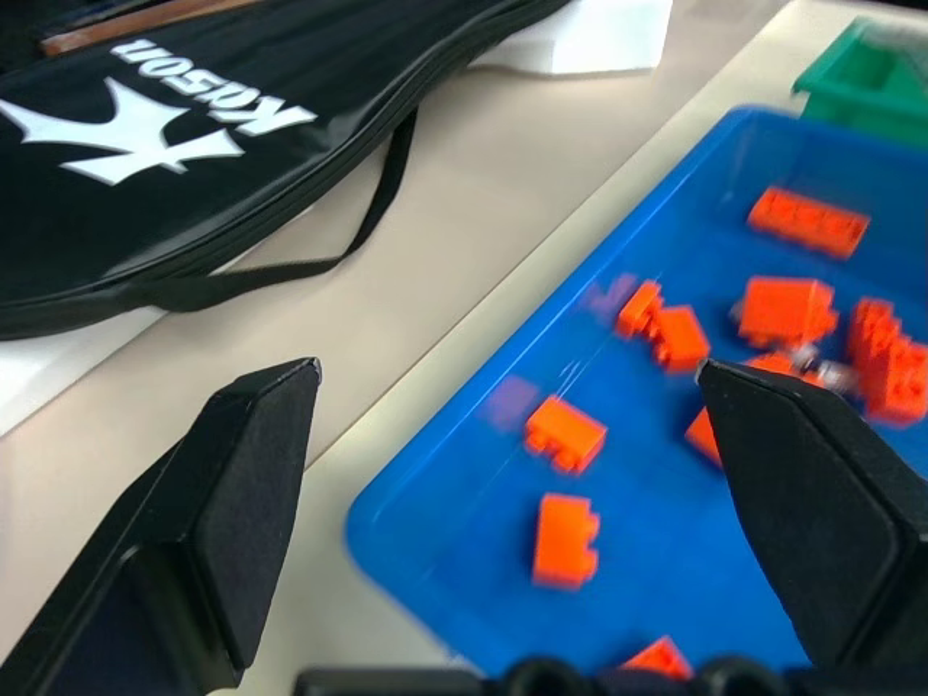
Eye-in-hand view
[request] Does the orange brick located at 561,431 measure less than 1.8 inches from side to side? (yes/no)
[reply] yes
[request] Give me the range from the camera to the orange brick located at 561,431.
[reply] approx. 23.5 centimetres
